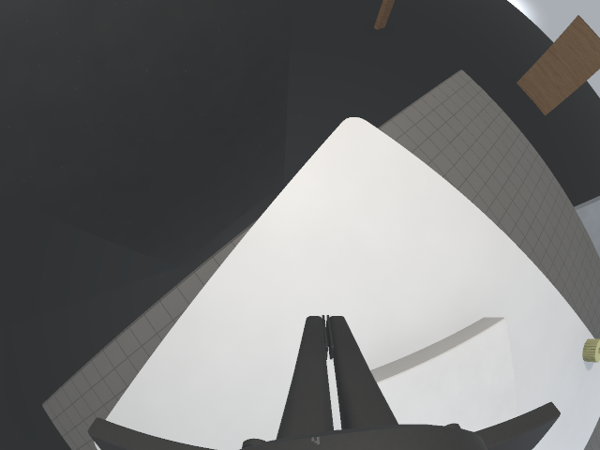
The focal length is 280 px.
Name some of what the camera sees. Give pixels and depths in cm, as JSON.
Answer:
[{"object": "box", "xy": [455, 380], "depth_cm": 14.1}, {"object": "gear", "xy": [589, 348], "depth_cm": 16.4}]

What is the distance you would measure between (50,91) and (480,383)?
20.52 inches

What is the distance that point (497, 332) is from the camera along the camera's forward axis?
15.0 centimetres

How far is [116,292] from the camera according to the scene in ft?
3.357

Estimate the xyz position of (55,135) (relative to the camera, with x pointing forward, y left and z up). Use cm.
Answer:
(27.5, 34.7, 12.7)

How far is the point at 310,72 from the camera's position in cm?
138.3

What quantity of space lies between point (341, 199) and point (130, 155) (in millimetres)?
429

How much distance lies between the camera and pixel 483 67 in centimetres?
156.9

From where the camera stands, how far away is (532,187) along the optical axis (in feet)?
0.712

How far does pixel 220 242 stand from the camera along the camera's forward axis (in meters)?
1.116

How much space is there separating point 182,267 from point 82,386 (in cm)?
98.6

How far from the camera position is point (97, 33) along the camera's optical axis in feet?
0.706

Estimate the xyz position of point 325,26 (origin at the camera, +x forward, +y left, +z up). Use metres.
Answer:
(1.514, -0.170, 1.305)

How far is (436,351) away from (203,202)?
2.520ft

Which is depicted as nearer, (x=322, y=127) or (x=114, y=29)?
(x=114, y=29)

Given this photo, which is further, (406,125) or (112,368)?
(406,125)

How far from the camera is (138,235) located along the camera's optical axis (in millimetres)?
664

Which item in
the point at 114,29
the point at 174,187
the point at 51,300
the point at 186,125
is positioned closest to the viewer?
the point at 114,29
